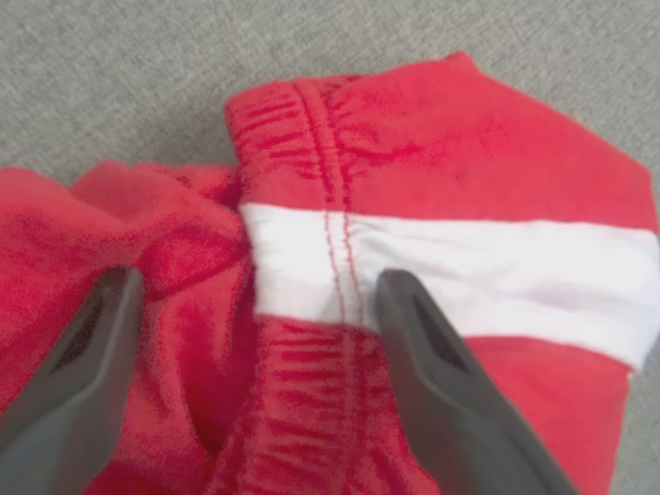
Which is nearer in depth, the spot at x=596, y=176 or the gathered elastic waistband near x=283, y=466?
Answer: The gathered elastic waistband near x=283, y=466
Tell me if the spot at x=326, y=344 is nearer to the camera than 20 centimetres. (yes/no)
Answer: Yes
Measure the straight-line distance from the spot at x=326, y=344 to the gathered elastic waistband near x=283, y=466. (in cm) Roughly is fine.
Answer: 2 centimetres
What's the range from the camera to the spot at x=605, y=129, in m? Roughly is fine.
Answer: 0.21 metres
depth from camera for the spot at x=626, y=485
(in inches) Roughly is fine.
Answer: 9 inches
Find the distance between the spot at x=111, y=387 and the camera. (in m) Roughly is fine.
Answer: 0.08 metres
